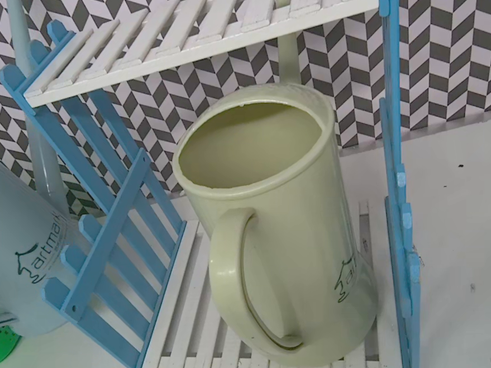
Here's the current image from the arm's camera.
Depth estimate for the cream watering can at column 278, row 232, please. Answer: 0.236 m.
